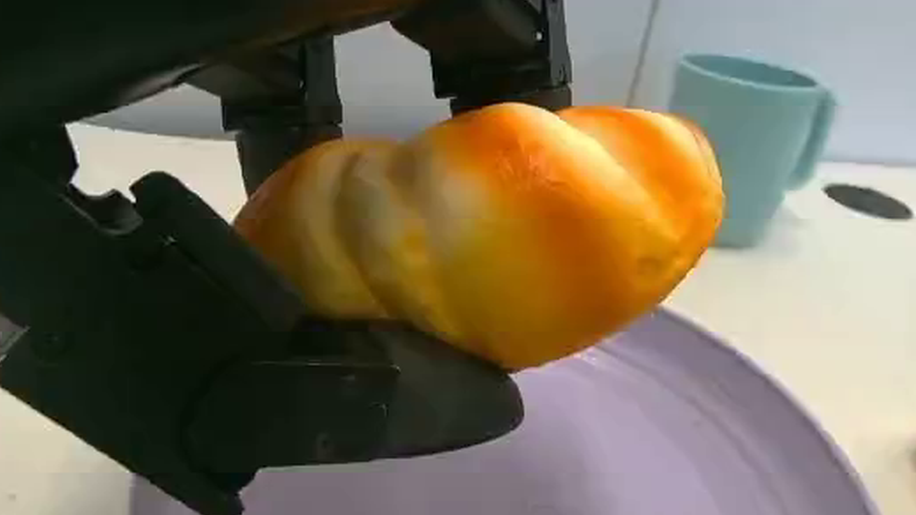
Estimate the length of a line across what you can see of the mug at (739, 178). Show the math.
Actual size ≈ 11.1 cm
Edge pixels: (727, 248), (760, 61)
Apparent size = √((760 − 727)² + (248 − 61)²) = 190 px
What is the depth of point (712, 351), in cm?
26.0
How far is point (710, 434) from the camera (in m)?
0.24
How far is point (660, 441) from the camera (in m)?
0.23
